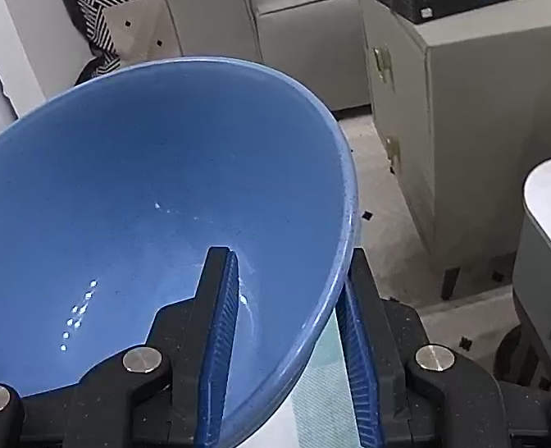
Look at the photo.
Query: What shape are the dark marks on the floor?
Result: The dark marks on the floor are small diamonds or squares.
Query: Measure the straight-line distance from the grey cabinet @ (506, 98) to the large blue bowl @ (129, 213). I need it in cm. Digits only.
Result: 48.9
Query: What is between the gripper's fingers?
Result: The rim of a blue bowl is between the gripper's two black fingers.
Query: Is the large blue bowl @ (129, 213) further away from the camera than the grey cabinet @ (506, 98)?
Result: No.
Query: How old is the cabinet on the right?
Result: The photo can't show how old the cabinet is.
